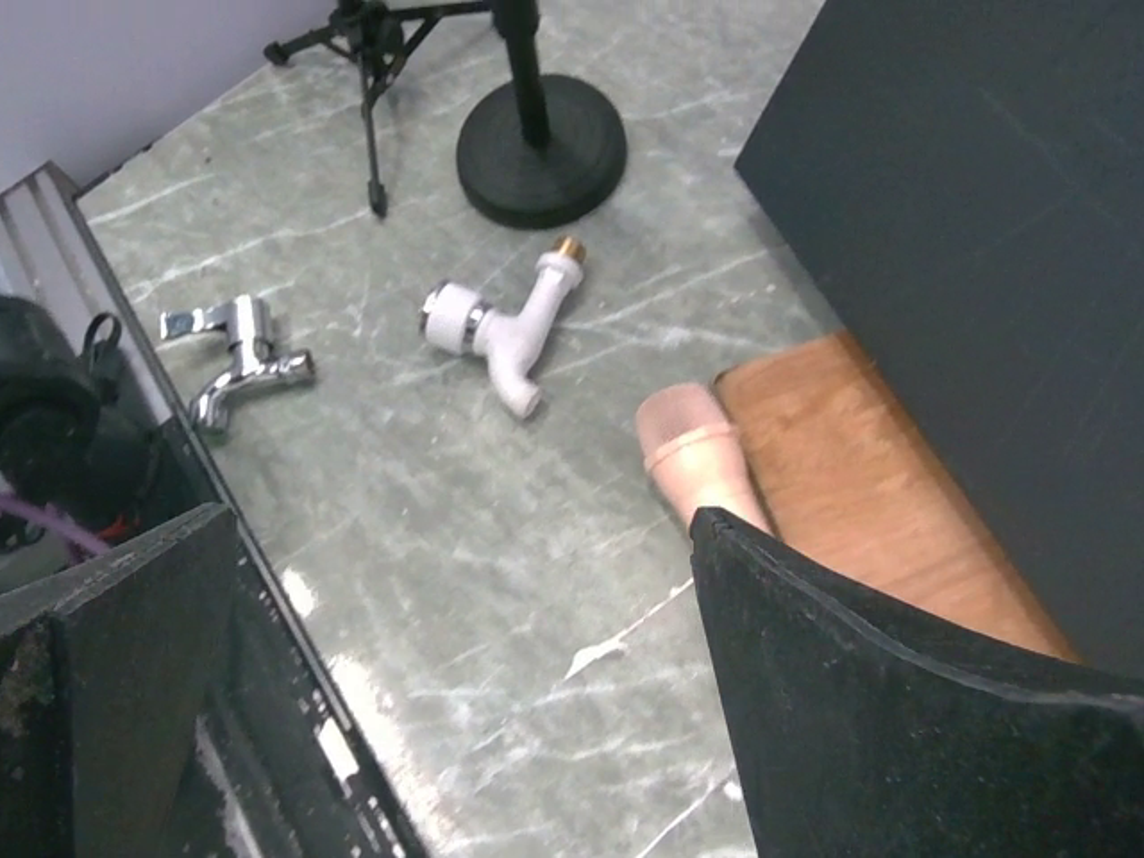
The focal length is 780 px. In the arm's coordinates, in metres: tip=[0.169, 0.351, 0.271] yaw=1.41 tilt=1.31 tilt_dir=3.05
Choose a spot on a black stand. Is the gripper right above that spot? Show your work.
Black stand: at (540, 152)
Where the gripper would land: (605, 682)
Gap right in the picture ≈ -0.018 m
Gap up in the picture ≈ 0.313 m
Picture right, in the arm's axes = (cos(yaw), sin(yaw)) = (cos(1.41), sin(1.41)) = (0.160, 0.987)
Picture up, in the arm's axes = (-sin(yaw), cos(yaw)) = (-0.987, 0.160)
Move = gap right × picture right + gap up × picture up = -0.018 × (0.160, 0.987) + 0.313 × (-0.987, 0.160) = (-0.312, 0.032) m
Target = tip + move = (0.169, 0.351) + (-0.312, 0.032) = (-0.143, 0.383) m
Length of the move = √((-0.312)² + 0.032²) = 0.314 m
Lined up (within 0.02 m)? 0.314 ≥ 0.02, so no
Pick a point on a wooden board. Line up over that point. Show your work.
Wooden board: at (873, 513)
Where the gripper would land: (605, 682)
Gap right in the picture ≈ 0.133 m
Gap up in the picture ≈ 0.071 m
Picture right, in the arm's axes = (cos(yaw), sin(yaw)) = (cos(1.41), sin(1.41)) = (0.160, 0.987)
Picture up, in the arm's axes = (-sin(yaw), cos(yaw)) = (-0.987, 0.160)
Move = gap right × picture right + gap up × picture up = 0.133 × (0.160, 0.987) + 0.071 × (-0.987, 0.160) = (-0.049, 0.143) m
Target = tip + move = (0.169, 0.351) + (-0.049, 0.143) = (0.120, 0.494) m
Length of the move = √((-0.049)² + 0.143²) = 0.151 m
Lined up to begin with (within 0.02 m)? 0.151 ≥ 0.02, so no
